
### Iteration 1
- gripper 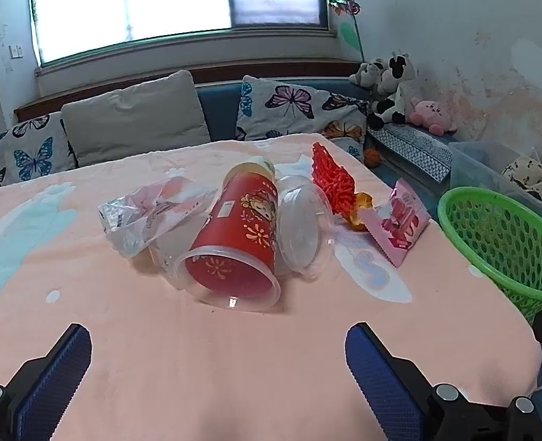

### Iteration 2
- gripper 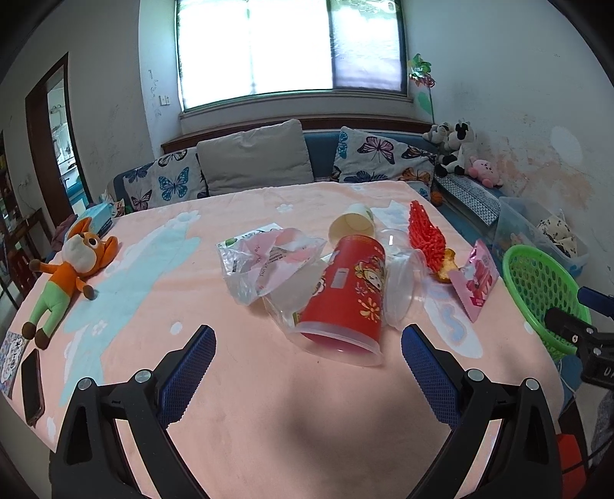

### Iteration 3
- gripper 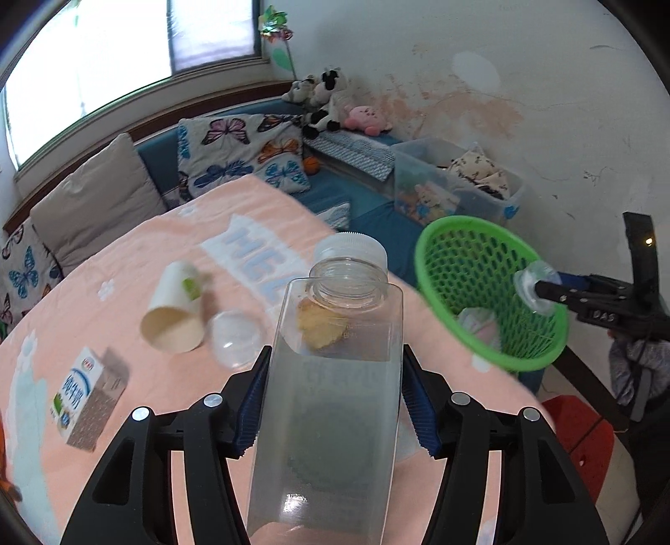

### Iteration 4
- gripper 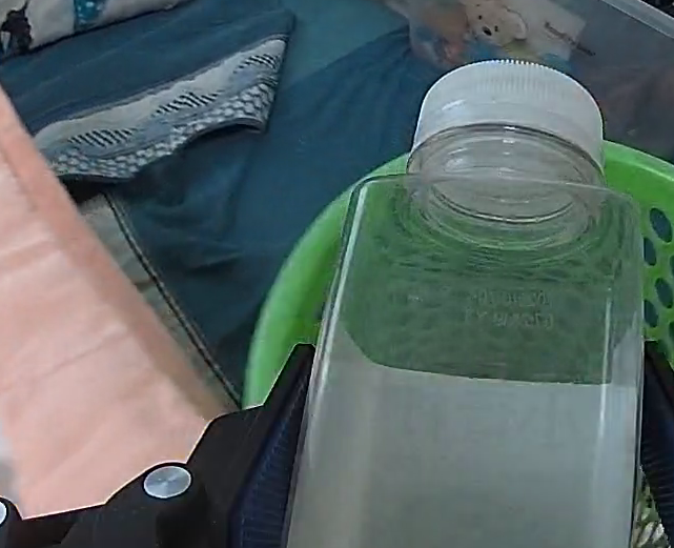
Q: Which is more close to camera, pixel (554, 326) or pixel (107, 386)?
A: Pixel (554, 326)
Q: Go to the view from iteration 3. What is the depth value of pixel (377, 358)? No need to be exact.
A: 98 mm
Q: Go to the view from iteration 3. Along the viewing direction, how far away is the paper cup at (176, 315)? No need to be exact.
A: 204 mm
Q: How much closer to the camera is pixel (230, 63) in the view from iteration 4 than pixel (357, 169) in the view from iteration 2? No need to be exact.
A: 362 mm
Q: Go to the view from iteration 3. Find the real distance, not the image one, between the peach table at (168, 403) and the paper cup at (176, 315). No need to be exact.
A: 92 mm
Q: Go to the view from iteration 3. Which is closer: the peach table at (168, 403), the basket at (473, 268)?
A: The peach table
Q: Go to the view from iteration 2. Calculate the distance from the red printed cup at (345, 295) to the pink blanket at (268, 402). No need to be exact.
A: 129 mm
